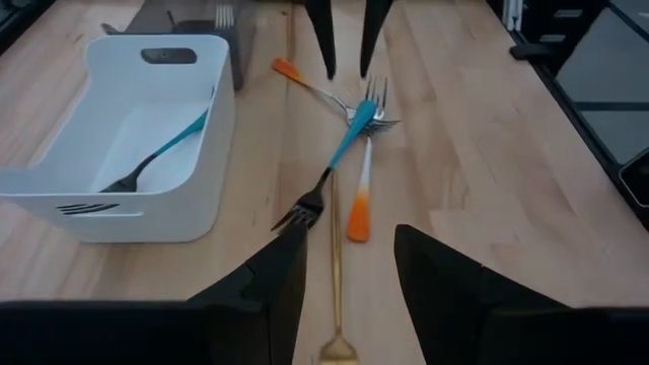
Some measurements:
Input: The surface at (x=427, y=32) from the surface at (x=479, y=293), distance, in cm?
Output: Estimated: 51.7 centimeters.
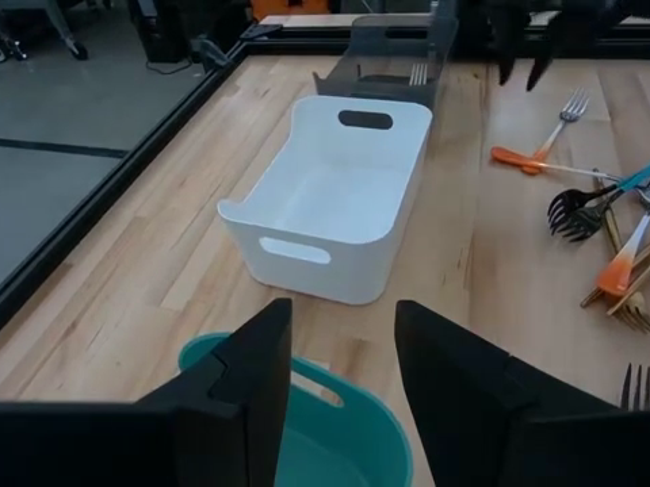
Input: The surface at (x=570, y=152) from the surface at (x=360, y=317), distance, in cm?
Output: Estimated: 31.1 centimeters.
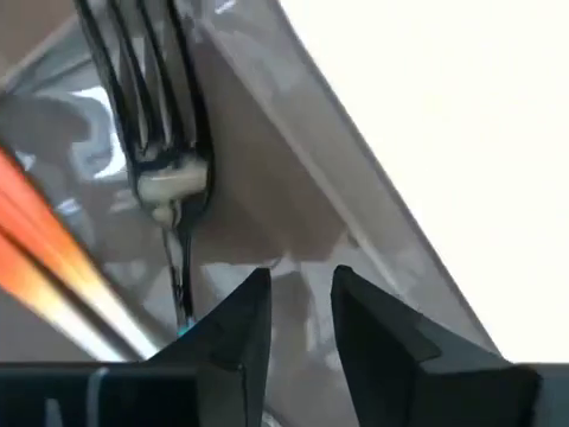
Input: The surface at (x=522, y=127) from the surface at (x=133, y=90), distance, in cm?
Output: Estimated: 12.2 centimeters.
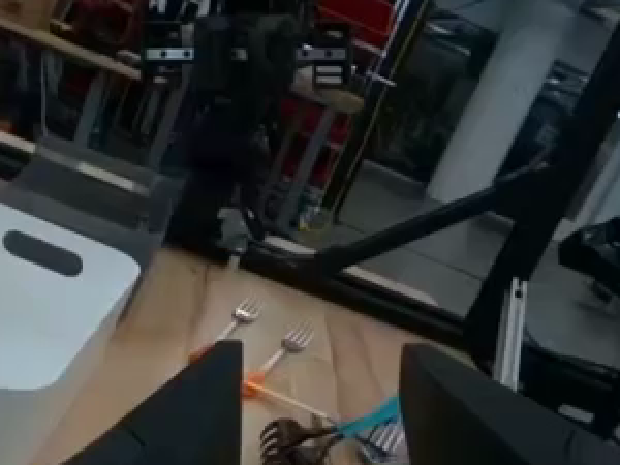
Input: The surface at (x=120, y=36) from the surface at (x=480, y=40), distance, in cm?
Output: Estimated: 262.4 centimeters.
